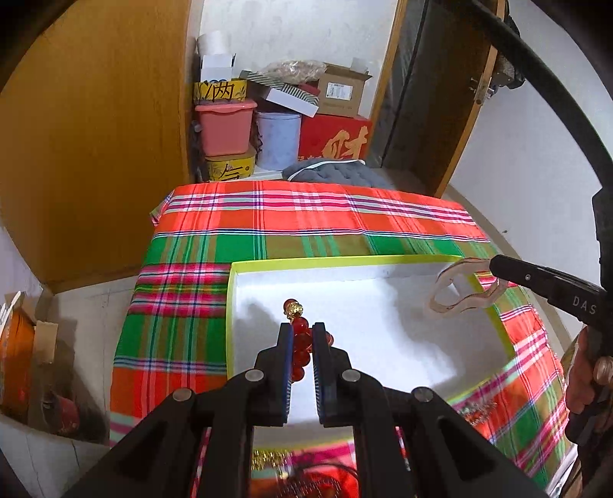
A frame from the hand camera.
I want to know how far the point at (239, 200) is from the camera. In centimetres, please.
31.3
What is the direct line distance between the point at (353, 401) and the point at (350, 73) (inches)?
45.4
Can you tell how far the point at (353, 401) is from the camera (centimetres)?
6.7
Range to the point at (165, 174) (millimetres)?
529
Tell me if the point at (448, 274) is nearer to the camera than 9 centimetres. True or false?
false
